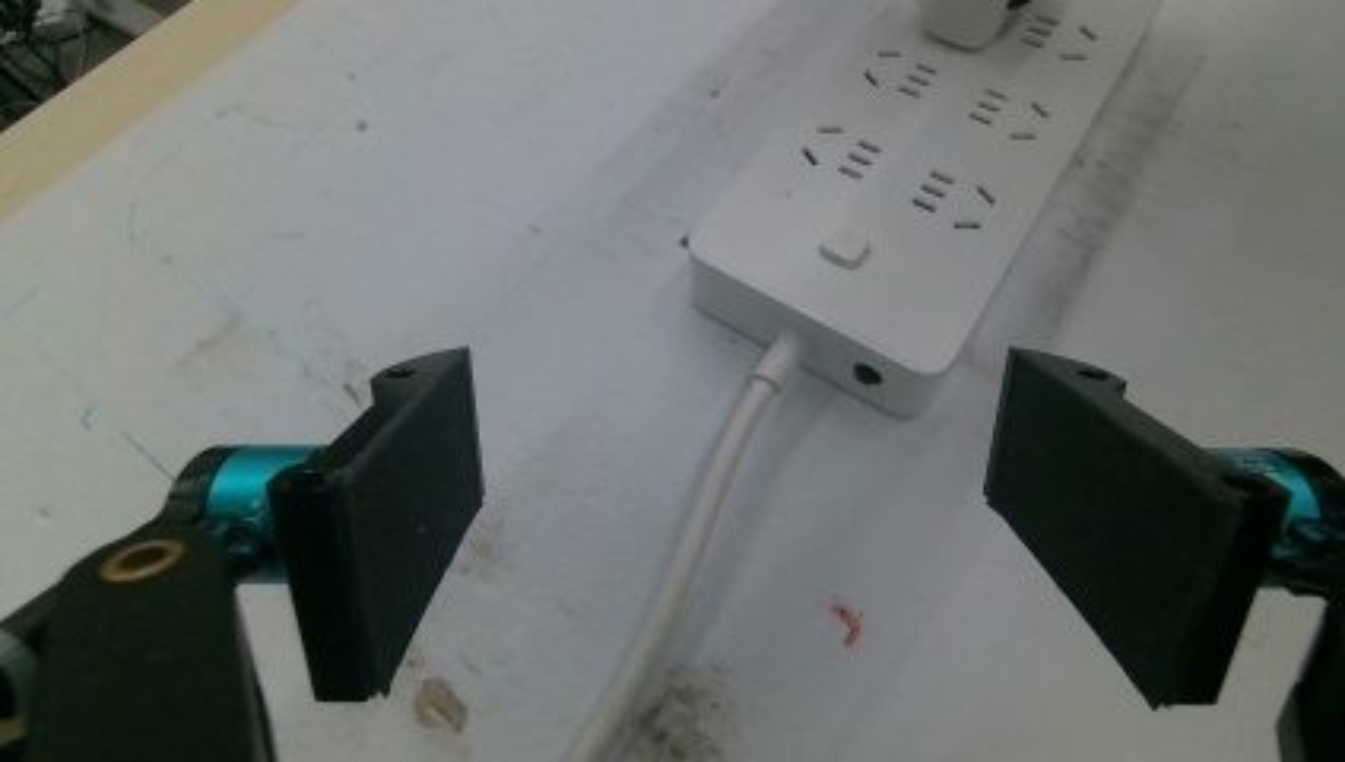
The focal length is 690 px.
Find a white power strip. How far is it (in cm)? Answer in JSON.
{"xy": [858, 242], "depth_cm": 20.3}
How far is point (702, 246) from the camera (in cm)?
21.0
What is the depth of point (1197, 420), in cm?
20.5
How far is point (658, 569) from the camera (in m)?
0.193
